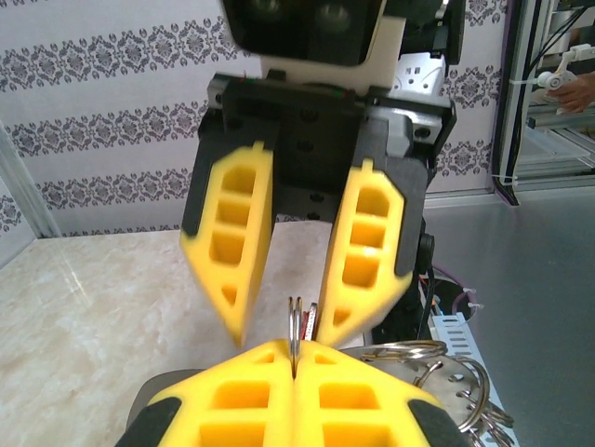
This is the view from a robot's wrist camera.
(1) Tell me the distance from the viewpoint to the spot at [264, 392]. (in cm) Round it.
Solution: 7 cm
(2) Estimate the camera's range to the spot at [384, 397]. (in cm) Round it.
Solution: 7 cm
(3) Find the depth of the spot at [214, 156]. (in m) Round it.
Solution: 0.13 m
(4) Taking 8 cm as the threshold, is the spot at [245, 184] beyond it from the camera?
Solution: Yes
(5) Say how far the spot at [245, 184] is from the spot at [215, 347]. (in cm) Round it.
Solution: 40 cm
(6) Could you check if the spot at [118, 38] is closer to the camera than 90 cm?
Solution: Yes
